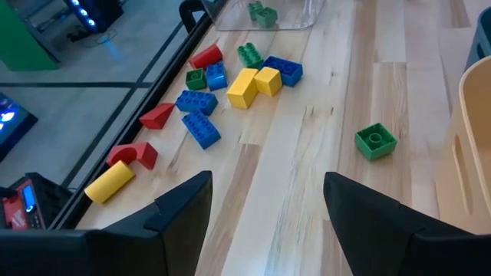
**Question:** Is it wrong to say the blue block at pixel 203,131 isn't to the right of the green block at pixel 376,142?
**Answer:** No.

**Question:** Which side should I shove the green block at pixel 376,142 from, right or left, so it slides out of the frame across the more distant side edge?
**Answer:** Right.

**Question:** Should the camera pan left to bring the yellow oblong block at pixel 116,176 to the centre of the shot?
**Answer:** Yes.

**Question:** If the arm must approach the yellow oblong block at pixel 116,176 from the side without crossing over the blue block at pixel 203,131 in the image, should it come from the right or left?
**Answer:** Left.

**Question:** If this image were a map with north pointing up, which of the red wedge-like block at pixel 154,119 or the yellow oblong block at pixel 116,176 would lie further north?
**Answer:** The red wedge-like block.

